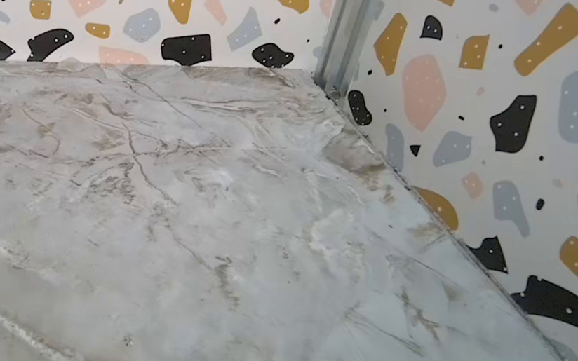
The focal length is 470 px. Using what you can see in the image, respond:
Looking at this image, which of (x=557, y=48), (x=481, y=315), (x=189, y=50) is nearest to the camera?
(x=481, y=315)

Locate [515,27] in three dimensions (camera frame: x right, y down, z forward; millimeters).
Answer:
(155, -106, 410)

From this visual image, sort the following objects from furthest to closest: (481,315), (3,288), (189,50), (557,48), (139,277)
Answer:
(189,50)
(557,48)
(481,315)
(139,277)
(3,288)

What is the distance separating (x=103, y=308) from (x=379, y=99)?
1.254ft

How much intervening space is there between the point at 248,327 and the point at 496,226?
24.3cm

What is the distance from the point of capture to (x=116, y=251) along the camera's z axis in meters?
0.261

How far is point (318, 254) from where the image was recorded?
0.315 metres

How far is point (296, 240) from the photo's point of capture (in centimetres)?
31.8

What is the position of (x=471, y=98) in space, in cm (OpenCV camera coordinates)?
(13.6, -6.3, 44.3)

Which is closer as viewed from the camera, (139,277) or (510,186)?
(139,277)

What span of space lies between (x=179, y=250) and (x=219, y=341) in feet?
0.195

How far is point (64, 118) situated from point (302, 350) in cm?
23.7

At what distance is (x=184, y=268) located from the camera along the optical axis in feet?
0.887

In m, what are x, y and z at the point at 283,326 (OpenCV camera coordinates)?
(-0.006, 0.071, 0.263)

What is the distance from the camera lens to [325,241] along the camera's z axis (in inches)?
12.86

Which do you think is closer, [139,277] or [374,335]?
[139,277]

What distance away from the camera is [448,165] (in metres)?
0.463

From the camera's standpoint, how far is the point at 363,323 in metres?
0.284

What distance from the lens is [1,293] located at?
215mm

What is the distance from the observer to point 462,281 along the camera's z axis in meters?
0.336

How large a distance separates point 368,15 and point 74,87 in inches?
12.37

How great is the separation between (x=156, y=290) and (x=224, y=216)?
0.257ft

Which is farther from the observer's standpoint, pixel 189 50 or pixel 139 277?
pixel 189 50
